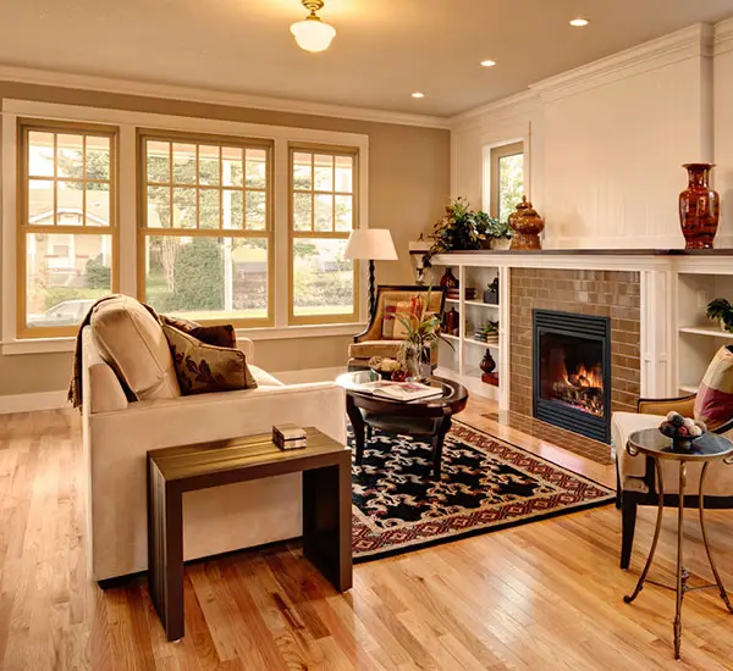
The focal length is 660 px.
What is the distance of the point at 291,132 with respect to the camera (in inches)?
248

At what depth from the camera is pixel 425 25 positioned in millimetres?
4234

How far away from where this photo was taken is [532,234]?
221 inches

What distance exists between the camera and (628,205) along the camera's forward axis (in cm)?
483

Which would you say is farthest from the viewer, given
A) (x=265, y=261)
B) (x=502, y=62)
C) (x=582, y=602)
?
(x=265, y=261)

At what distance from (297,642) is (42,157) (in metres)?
4.79

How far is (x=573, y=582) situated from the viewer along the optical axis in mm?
2588

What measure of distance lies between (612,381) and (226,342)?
279 centimetres

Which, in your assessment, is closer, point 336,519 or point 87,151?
point 336,519

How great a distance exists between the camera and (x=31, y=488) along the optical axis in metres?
3.67

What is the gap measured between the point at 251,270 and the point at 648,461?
449cm

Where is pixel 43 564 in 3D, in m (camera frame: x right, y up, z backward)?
(-1.35, -0.96, -2.76)

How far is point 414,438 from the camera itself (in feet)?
15.0

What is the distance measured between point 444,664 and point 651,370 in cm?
279

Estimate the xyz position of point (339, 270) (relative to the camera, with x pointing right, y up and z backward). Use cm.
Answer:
(-28, 67, -679)

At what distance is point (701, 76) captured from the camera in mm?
4266

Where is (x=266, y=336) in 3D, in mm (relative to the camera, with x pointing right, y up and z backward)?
(-959, -6, -6359)

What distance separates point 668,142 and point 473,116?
253 cm

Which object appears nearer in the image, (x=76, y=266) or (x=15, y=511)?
(x=15, y=511)

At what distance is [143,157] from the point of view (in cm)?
579

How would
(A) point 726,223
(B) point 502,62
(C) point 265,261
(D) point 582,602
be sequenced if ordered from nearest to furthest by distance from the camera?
1. (D) point 582,602
2. (A) point 726,223
3. (B) point 502,62
4. (C) point 265,261

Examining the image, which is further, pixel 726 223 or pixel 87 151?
pixel 87 151

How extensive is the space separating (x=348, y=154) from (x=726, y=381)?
4659 millimetres
